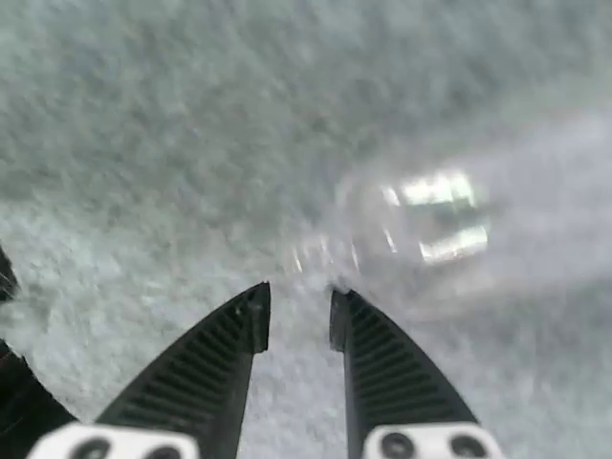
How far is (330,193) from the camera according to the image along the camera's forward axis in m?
0.134

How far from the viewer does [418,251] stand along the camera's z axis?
13.5 cm

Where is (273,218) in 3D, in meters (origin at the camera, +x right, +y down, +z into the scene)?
(-0.013, -0.004, 0.141)

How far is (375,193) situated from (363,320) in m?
0.039

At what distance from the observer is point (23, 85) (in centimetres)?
14.1

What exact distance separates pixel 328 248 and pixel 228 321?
1.67 inches

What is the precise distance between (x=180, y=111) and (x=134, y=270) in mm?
63

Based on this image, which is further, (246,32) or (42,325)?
(42,325)

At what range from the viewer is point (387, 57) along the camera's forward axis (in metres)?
0.117

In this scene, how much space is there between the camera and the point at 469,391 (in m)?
0.149

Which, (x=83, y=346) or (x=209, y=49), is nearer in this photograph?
(x=209, y=49)

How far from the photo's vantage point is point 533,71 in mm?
111

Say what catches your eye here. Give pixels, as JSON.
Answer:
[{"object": "blurred clear bottle", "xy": [421, 225]}]

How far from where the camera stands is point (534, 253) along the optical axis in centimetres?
12.8

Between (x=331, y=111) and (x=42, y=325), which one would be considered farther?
(x=42, y=325)

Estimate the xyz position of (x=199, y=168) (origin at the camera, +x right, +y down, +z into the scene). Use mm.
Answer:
(-37, -20, 139)

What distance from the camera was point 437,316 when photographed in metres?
0.142

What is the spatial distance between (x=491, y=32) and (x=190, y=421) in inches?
4.50
